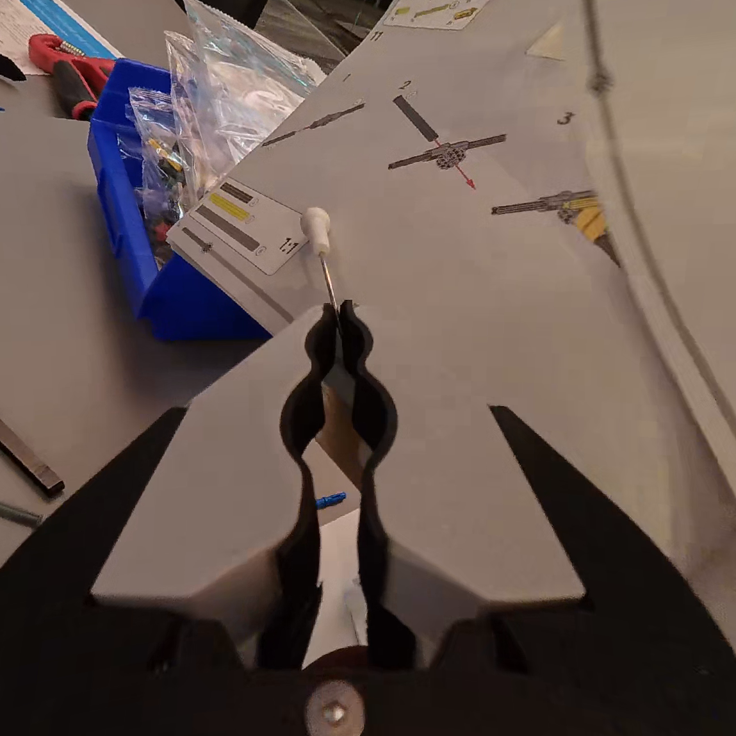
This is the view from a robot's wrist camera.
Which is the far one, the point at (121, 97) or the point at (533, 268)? the point at (121, 97)
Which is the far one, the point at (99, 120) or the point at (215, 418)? the point at (99, 120)
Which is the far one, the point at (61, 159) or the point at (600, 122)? the point at (61, 159)
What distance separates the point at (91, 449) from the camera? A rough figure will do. 283 mm
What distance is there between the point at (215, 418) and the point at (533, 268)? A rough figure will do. 94 mm
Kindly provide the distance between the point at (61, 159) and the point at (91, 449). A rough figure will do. 292 mm
